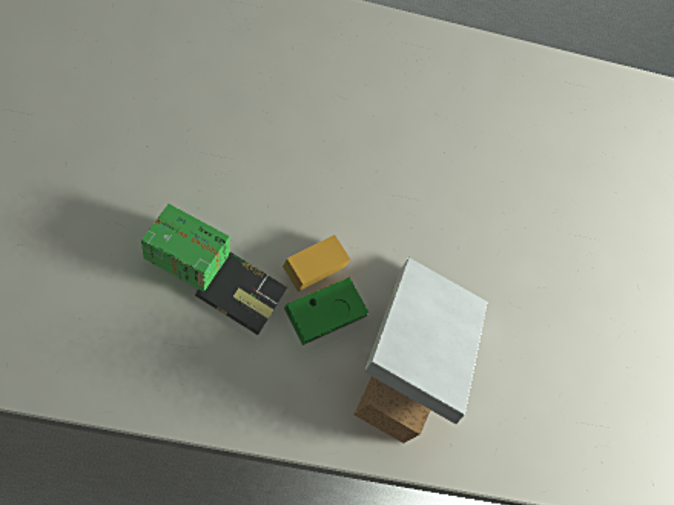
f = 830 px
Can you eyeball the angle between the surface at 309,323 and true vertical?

Roughly 90°.

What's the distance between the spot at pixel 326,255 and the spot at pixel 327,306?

Roughly 5.7 centimeters.

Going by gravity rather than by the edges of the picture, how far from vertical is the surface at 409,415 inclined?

Roughly 89°.

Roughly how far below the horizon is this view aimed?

Roughly 62°.

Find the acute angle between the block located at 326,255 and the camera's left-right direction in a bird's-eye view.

Roughly 33°.

